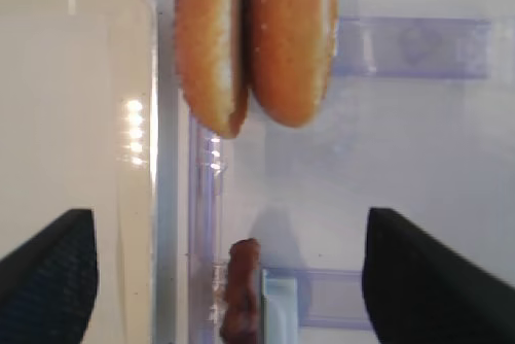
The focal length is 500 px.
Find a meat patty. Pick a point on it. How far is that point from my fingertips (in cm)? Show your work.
Where the fingertips would meet: at (229, 241), depth ≈ 12.2 cm
Meat patty: at (241, 320), depth ≈ 21.2 cm
Forward = object depth - fingertip depth = 21.2 - 12.2 = 9.0 cm
Right of the fingertips ≈ 0.5 cm
Down from the fingertips ≈ 5.1 cm
Total distance = √(forward² + right² + down²) = √(9.0² + 0.5² + 5.1²) = 10.4 cm
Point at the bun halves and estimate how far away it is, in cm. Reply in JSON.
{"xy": [254, 23], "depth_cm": 21.2}
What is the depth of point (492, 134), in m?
0.285
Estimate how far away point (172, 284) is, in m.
0.306
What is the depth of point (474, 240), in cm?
29.0
